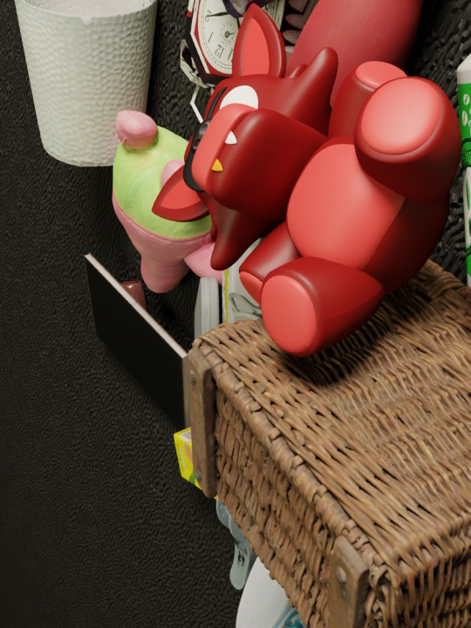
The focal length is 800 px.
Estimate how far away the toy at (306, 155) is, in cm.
47.1
